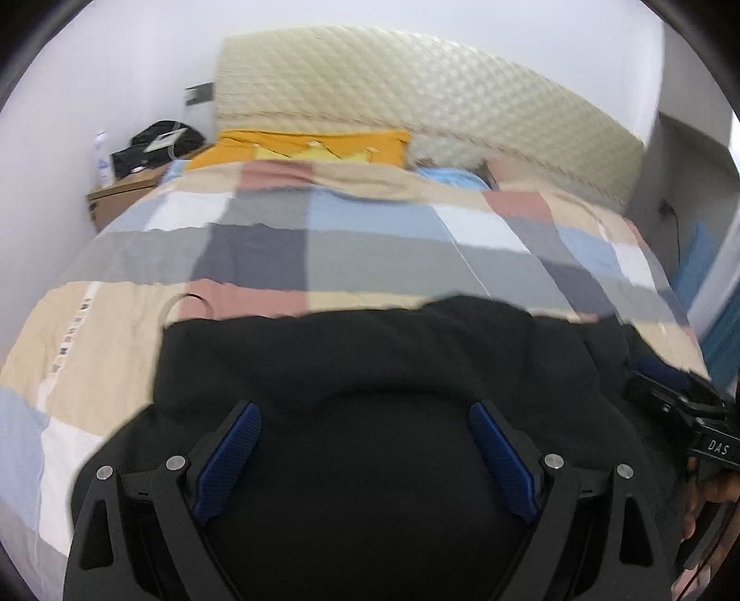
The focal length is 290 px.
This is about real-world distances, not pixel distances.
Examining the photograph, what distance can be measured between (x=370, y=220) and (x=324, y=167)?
197 millimetres

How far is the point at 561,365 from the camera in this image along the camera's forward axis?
0.13 metres

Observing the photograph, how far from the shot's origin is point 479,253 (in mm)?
474

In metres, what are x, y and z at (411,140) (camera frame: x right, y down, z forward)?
(0.149, -0.602, 0.788)

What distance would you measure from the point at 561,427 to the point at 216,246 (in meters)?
0.48

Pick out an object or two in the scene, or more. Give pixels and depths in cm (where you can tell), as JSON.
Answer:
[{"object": "black padded jacket", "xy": [370, 370], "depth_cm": 11.7}, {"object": "checked quilt", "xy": [370, 258], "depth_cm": 42.1}, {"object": "thin black cord", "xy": [179, 297]}, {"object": "yellow pillow", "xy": [314, 145], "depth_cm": 64.5}]

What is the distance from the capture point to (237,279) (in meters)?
0.35

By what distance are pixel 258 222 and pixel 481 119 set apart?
0.80 m

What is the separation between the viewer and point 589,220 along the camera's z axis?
2.017ft

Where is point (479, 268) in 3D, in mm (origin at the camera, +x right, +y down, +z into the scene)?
(188, -91, 440)

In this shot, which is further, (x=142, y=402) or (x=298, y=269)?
(x=298, y=269)

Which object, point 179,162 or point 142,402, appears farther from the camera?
point 179,162

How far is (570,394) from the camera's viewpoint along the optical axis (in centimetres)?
11.9

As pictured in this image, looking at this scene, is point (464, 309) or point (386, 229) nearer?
point (464, 309)

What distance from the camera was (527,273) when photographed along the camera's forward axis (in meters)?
0.45

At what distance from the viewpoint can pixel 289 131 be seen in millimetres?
752

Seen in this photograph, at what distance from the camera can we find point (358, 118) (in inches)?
29.27

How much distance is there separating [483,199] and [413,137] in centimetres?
34.5
